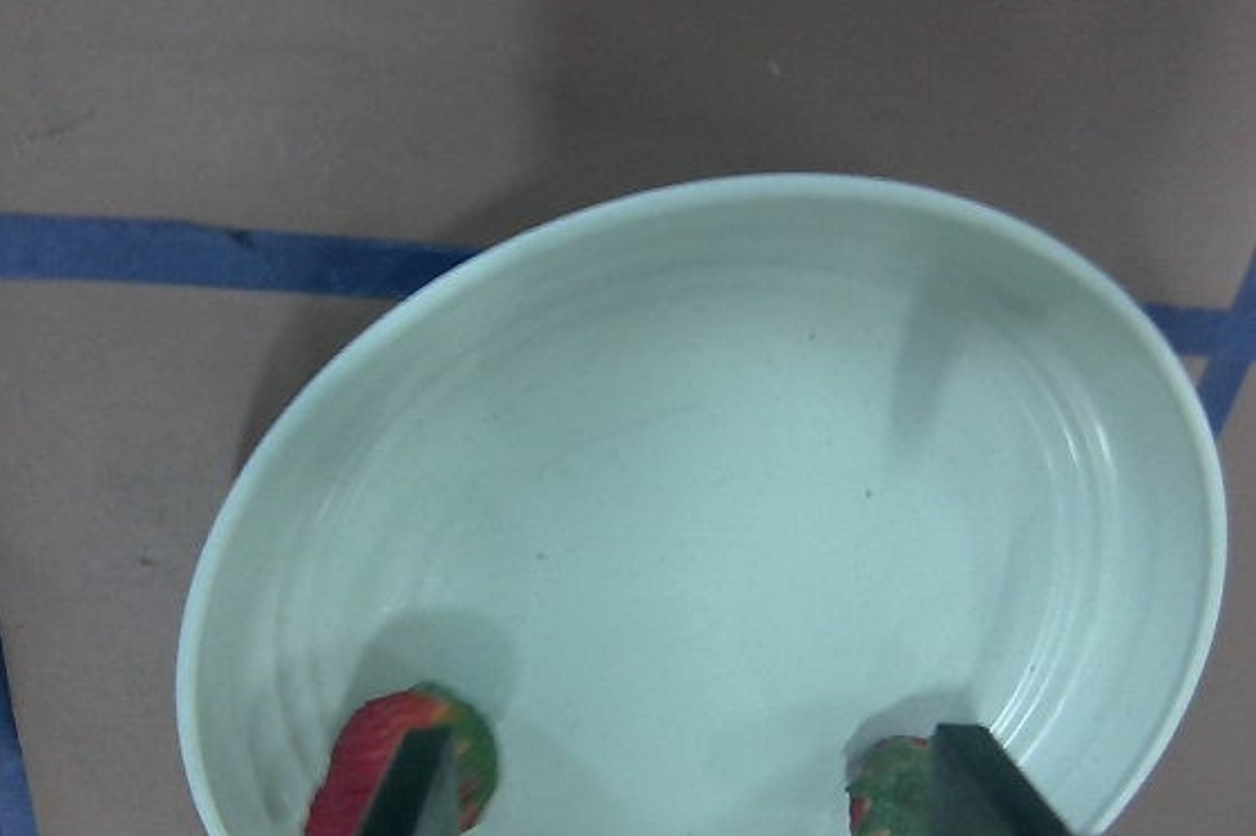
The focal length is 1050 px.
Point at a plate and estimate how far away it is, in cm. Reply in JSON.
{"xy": [738, 481], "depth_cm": 19.5}
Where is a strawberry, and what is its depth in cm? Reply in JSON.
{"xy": [886, 790], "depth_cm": 22.2}
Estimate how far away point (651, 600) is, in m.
0.204
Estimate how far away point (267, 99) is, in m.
0.153
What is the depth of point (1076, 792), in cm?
23.0
